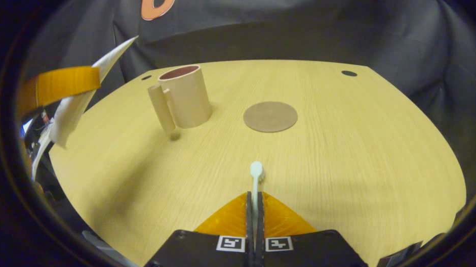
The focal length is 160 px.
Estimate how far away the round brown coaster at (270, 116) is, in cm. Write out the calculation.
Real span ≈ 9.6 cm
Opposite edges: (243, 116), (297, 116)
Apparent span = 297 - 243 = 54 px
Depth = focal length × real span / apparent span = 160 × 9.6 / 54 = 28.4 cm
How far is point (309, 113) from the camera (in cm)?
28.7
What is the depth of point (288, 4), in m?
0.45
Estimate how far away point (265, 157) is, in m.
0.21
